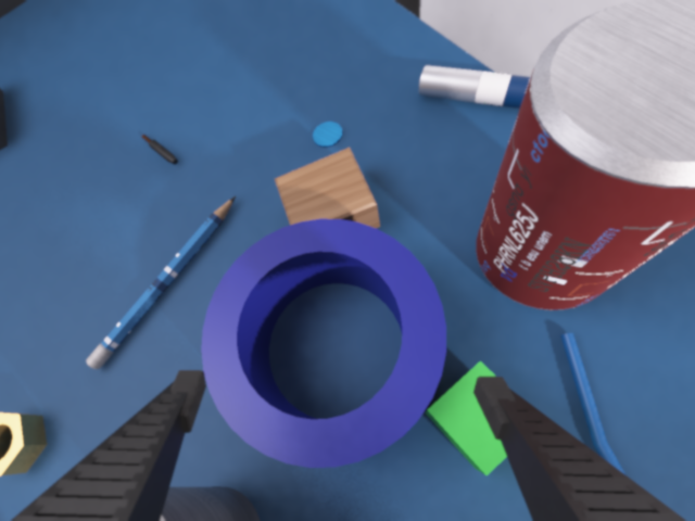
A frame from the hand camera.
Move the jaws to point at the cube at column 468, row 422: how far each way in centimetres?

Needs 5.6 cm to the right and 3.9 cm down to point at the cube at column 468, row 422.

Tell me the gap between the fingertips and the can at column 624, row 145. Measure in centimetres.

10.3 cm in a straight line.

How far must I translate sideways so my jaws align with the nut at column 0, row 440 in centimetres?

About 19.8 cm to the left.

